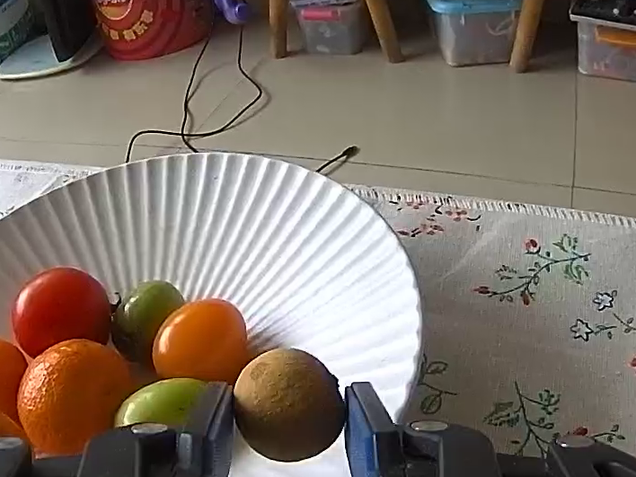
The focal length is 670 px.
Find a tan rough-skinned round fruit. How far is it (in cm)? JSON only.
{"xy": [290, 412], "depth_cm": 13.1}
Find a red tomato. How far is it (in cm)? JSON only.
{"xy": [66, 304], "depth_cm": 23.3}
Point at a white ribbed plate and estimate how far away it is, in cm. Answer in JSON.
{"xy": [275, 238], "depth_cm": 26.3}
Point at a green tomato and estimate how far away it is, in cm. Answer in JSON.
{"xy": [165, 401], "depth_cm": 20.1}
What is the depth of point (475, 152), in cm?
90.0
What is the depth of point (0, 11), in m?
1.408
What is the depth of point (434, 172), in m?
0.883
